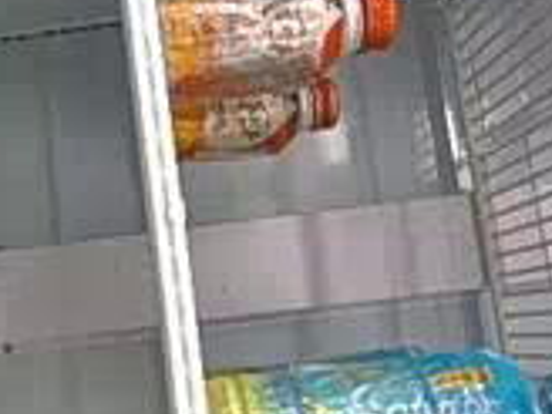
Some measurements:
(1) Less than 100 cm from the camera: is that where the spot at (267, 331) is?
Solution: Yes
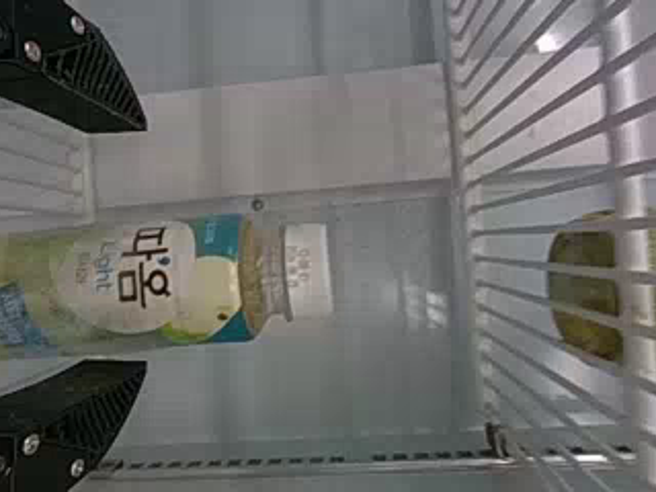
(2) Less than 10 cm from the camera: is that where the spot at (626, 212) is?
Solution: No
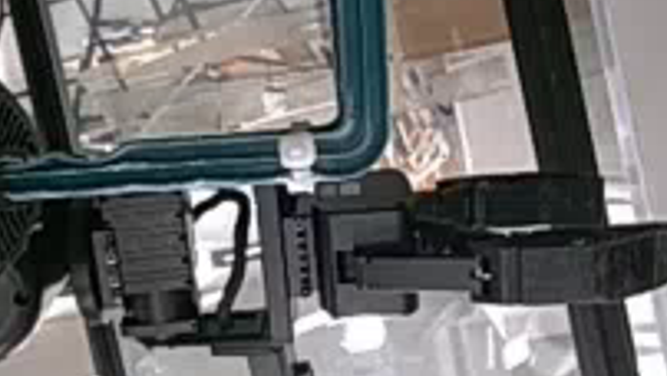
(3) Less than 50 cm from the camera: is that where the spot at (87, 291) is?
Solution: Yes
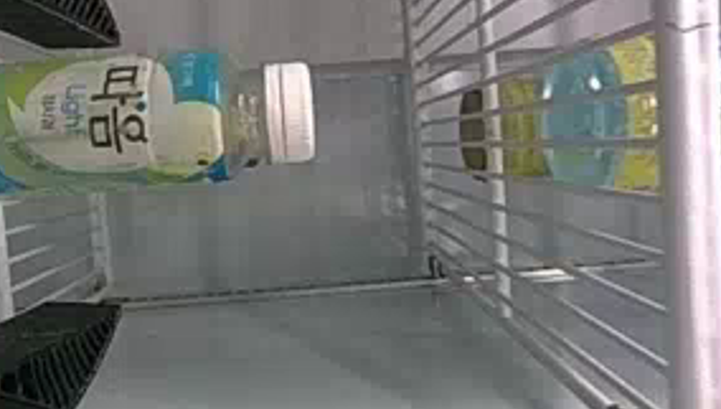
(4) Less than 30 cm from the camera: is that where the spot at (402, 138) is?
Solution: No
